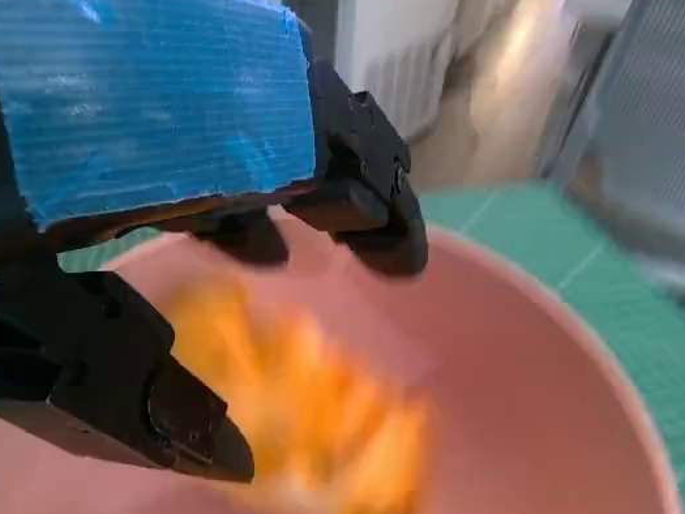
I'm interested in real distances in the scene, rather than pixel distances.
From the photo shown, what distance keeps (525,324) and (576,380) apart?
0.030m

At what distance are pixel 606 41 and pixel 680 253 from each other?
433 mm

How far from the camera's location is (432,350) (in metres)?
0.235

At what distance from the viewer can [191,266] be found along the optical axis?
208 mm

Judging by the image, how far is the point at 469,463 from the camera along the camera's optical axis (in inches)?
8.27

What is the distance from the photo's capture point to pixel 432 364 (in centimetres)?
23.4

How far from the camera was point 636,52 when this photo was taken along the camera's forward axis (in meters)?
0.880

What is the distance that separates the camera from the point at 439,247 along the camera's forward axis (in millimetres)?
229

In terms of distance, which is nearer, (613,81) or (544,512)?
(544,512)

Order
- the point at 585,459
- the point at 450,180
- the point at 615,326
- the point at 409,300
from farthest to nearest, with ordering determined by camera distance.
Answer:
the point at 450,180, the point at 615,326, the point at 409,300, the point at 585,459

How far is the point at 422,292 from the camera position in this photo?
23.6 centimetres

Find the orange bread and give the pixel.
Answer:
(317, 445)

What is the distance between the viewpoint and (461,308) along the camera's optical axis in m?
0.227

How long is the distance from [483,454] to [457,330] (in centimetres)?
5.2

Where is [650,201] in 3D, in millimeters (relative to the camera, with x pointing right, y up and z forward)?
(575, 104, 983)

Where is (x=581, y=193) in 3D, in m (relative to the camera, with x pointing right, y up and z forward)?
(0.478, 0.127, 1.050)

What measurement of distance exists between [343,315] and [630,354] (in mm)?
187

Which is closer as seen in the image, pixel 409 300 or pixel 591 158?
pixel 409 300
